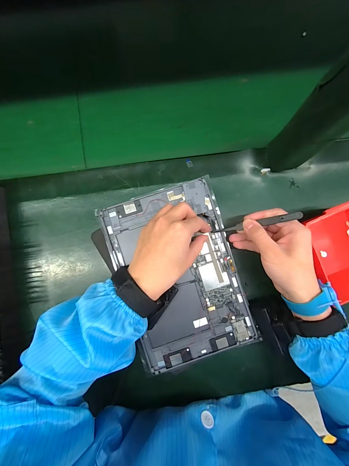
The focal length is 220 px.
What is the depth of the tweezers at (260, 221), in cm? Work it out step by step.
Edge pixels: (210, 233), (303, 215)
Real size across the line of sight ≈ 12.9 cm
Size in pixels = √((303 - 210)² + (233 - 215)²) = 95 px
Distance from the camera = focal length × real size / size in pixels = 220 × 12.9 / 95 = 29.9 cm
